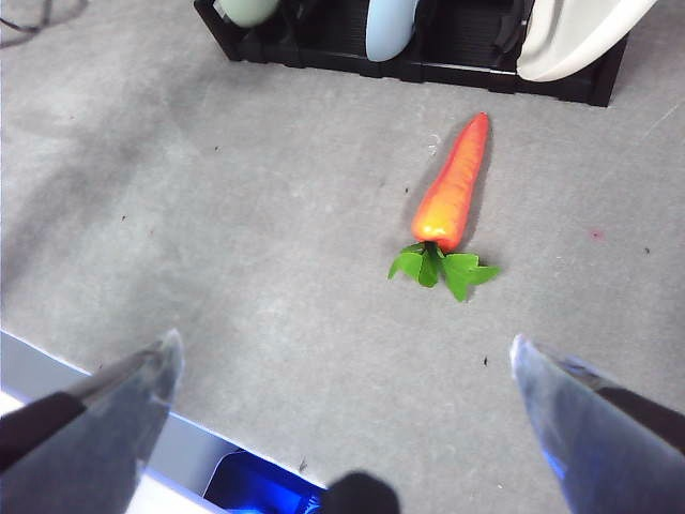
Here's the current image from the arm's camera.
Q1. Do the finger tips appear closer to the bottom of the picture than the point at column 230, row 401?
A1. No.

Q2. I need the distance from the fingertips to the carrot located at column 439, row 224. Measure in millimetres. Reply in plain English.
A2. About 263 millimeters.

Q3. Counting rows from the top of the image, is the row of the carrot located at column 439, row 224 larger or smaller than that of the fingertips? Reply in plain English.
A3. The row number is smaller for the carrot located at column 439, row 224.

